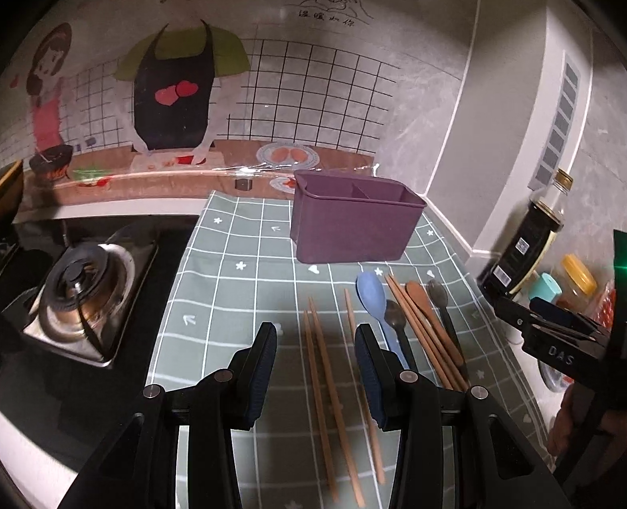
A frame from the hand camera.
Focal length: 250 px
Operator: What is the direct line distance between the purple two-compartment utensil holder seen at [355, 223] and the green checked cloth seen at [234, 283], in cm? Leave out the unit.
Robot: 17.2
Operator: need distance the black-handled metal spoon seen at [394, 318] to the blue spoon seen at [370, 298]
I need it in cm. Leave out the unit.
Robot: 4.1
Operator: the depth at the black-handled metal spoon seen at [394, 318], in cm? Leave out the unit.
Robot: 29.3
Operator: Checking: how far is the spot at [258, 425] from my camera right now, in cm? Leave out the unit.
Robot: 17.0
Operator: What's the z-distance of the blue spoon seen at [370, 298] from the camera, in cm? Leave out the unit.
Robot: 29.8
